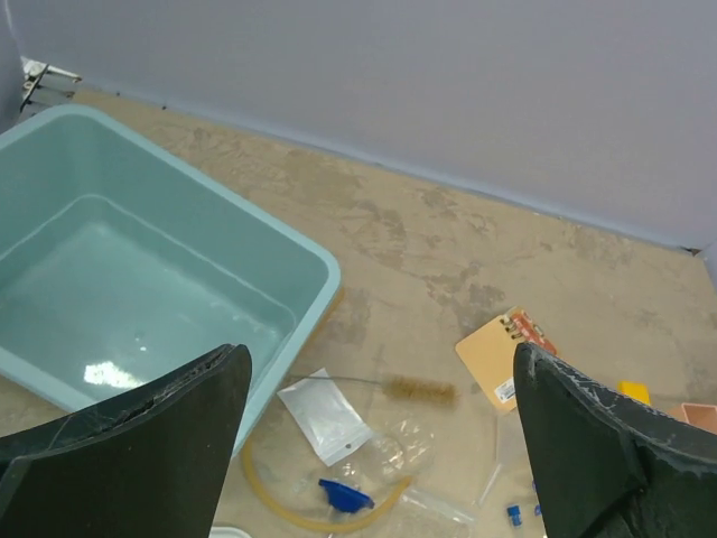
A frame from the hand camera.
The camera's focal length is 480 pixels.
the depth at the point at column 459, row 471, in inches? 20.7
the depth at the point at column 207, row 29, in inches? 23.1
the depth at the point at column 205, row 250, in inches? 20.1
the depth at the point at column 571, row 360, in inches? 26.0
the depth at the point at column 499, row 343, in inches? 23.8
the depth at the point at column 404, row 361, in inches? 22.8
